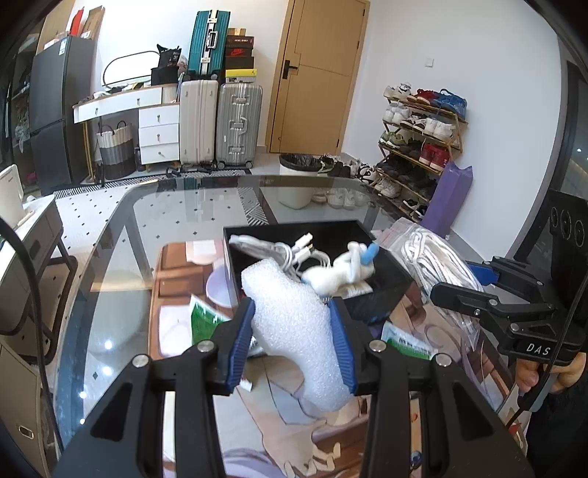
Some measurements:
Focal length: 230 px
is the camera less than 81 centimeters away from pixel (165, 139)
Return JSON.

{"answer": false}

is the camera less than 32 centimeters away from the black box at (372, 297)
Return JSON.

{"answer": true}

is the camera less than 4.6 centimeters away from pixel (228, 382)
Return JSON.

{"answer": false}

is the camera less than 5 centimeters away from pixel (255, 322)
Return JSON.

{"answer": false}

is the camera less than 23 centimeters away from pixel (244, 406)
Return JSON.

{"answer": true}

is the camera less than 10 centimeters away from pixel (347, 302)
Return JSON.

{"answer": false}

